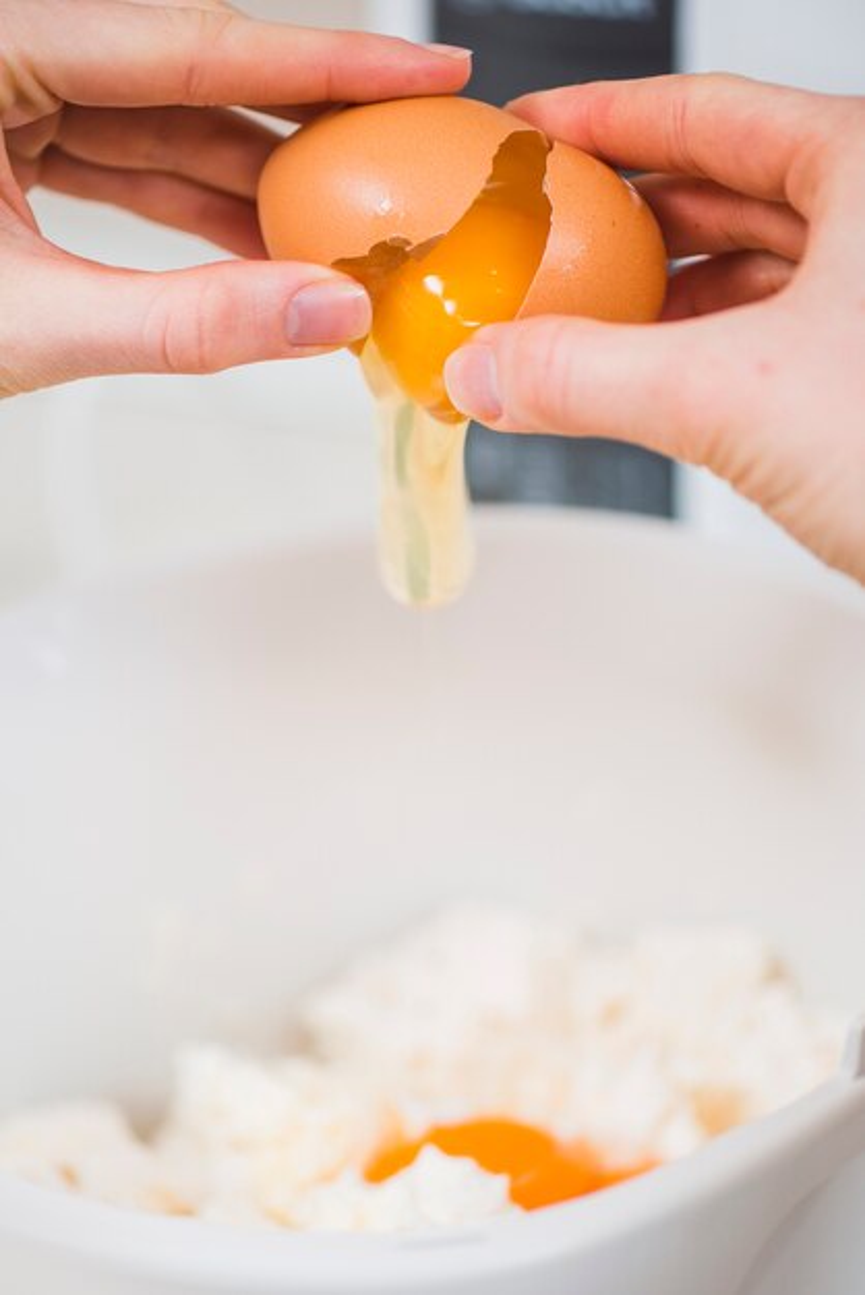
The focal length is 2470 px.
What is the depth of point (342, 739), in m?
0.469
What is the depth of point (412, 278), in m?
0.343
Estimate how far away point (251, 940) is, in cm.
46.0
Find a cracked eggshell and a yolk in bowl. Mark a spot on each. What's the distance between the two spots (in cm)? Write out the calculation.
Cracked eggshell: at (441, 185), depth ≈ 34.1 cm
Yolk in bowl: at (514, 1161), depth ≈ 39.9 cm
Difference across the image ≈ 14.8 cm
Depth difference = 39.9 − 34.1 = 5.8 cm
Total distance = √(difference across the image² + depth difference²) = √(14.8² + 5.8²) = 15.9 cm
